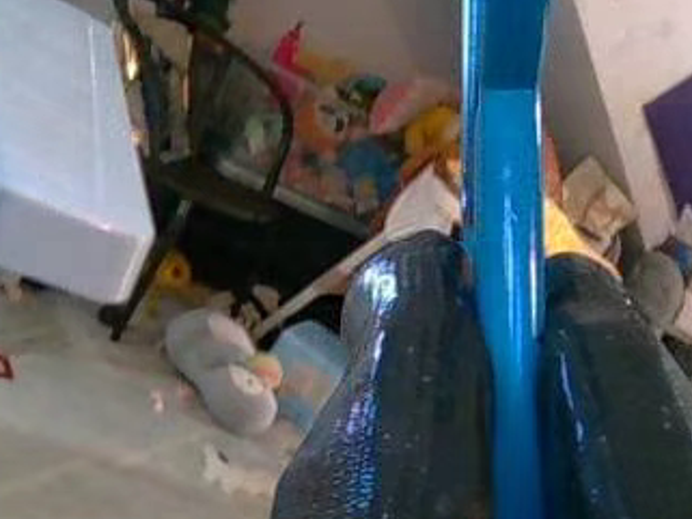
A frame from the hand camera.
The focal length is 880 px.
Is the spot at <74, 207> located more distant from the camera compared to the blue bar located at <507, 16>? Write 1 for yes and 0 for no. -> 1
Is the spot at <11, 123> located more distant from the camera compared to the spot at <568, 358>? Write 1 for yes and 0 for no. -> 1
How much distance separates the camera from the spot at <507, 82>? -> 9.2 cm
